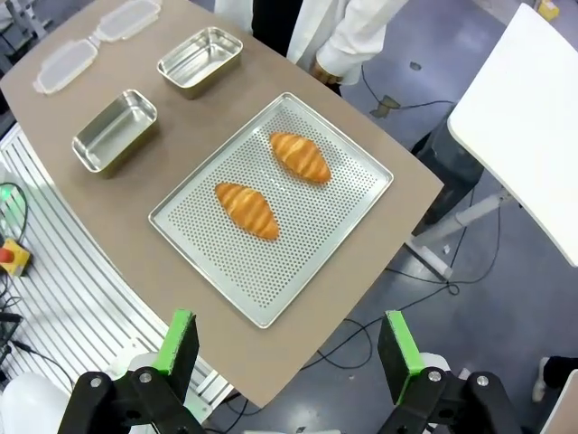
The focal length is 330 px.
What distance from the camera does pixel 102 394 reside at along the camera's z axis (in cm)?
7.8

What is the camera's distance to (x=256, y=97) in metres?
0.699

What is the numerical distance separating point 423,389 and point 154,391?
8.0 centimetres

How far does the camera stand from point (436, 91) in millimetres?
1883

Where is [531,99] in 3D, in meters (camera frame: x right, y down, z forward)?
(0.792, -0.408, 0.813)

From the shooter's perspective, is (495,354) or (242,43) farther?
(495,354)

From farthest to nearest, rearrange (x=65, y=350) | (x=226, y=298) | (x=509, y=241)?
1. (x=509, y=241)
2. (x=65, y=350)
3. (x=226, y=298)

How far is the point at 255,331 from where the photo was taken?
22.34 inches

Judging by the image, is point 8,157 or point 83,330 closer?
point 83,330

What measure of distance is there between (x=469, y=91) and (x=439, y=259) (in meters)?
0.967

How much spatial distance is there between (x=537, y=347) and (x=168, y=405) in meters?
2.186

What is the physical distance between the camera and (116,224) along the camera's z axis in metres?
0.595

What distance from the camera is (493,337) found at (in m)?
1.479

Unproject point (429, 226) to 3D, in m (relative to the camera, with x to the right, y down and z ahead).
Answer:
(0.732, 0.014, 1.622)

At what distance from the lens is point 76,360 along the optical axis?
0.635 meters

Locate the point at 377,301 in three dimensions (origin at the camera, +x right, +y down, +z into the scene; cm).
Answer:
(41.2, 36.6, 149.0)

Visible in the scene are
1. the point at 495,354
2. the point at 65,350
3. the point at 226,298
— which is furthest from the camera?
the point at 495,354

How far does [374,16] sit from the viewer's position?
599mm

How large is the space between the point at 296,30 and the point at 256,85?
18.3 centimetres

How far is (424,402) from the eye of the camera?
7.6cm

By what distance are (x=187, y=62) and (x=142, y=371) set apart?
0.783m

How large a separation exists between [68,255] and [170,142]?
399 mm
